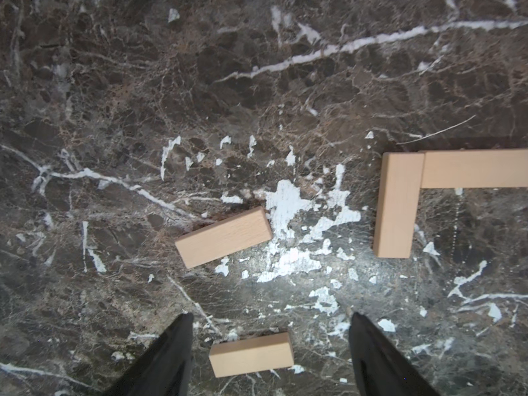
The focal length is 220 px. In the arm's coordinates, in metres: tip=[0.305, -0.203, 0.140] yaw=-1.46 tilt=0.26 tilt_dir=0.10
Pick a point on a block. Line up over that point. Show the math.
Block: pixel (244, 230)
Spot straight below the gripper: (271, 231)
Gap right in the image ≈ -0.025 m
Gap up in the image ≈ 0.001 m
Image right, in the arm's axes = (cos(yaw), sin(yaw)) = (cos(-1.46), sin(-1.46)) = (0.111, -0.994)
Image up, in the arm's axes = (-sin(yaw), cos(yaw)) = (0.994, 0.111)
Move = gap right · image right + gap up · image up = -0.025 · (0.111, -0.994) + 0.001 · (0.994, 0.111) = (-0.002, 0.025) m
New position = tip + move = (0.305, -0.203) + (-0.002, 0.025) = (0.303, -0.178) m
Length of the move = √((-0.002)² + 0.025²) = 0.025 m
Already lined up (within 0.02 m)? 0.025 ≥ 0.02, so no
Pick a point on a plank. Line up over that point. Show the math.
Plank: pixel (402, 166)
Spot straight below the gripper: (271, 231)
Gap right in the image ≈ 0.111 m
Gap up in the image ≈ 0.056 m
Image right, in the arm's axes = (cos(yaw), sin(yaw)) = (cos(-1.46), sin(-1.46)) = (0.111, -0.994)
Image up, in the arm's axes = (-sin(yaw), cos(yaw)) = (0.994, 0.111)
Move = gap right · image right + gap up · image up = 0.111 · (0.111, -0.994) + 0.056 · (0.994, 0.111) = (0.068, -0.104) m
New position = tip + move = (0.305, -0.203) + (0.068, -0.104) = (0.373, -0.307) m
Length of the move = √(0.068² + (-0.104)²) = 0.124 m
Already lined up (within 0.02 m)? 0.124 ≥ 0.02, so no
